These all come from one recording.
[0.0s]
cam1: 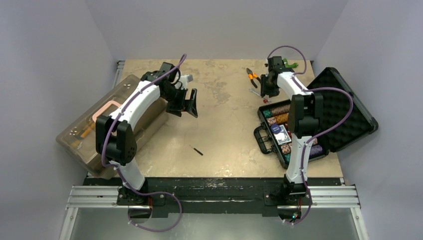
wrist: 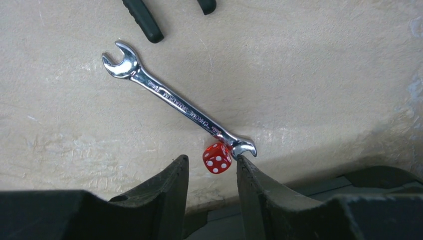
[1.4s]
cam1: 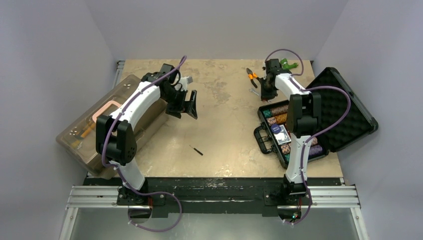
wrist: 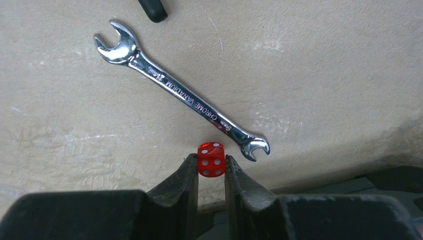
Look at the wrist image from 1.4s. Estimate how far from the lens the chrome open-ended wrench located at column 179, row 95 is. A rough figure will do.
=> About 14 cm
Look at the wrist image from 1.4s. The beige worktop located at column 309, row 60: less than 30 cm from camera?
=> Yes
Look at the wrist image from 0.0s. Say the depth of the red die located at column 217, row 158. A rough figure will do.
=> About 17 cm
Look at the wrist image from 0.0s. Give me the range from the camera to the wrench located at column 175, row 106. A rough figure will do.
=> About 16 cm
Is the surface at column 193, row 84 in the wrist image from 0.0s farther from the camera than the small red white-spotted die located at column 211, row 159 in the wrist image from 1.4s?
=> Yes
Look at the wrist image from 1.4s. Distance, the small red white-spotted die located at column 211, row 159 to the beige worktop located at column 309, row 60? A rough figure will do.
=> About 9 cm
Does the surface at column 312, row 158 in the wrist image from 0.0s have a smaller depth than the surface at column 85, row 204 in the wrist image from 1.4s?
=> No
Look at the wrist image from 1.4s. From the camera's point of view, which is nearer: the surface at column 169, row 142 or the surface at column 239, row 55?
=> The surface at column 239, row 55
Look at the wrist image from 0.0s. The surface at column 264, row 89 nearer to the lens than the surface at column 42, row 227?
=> No
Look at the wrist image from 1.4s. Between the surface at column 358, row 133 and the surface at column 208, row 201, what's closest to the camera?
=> The surface at column 208, row 201
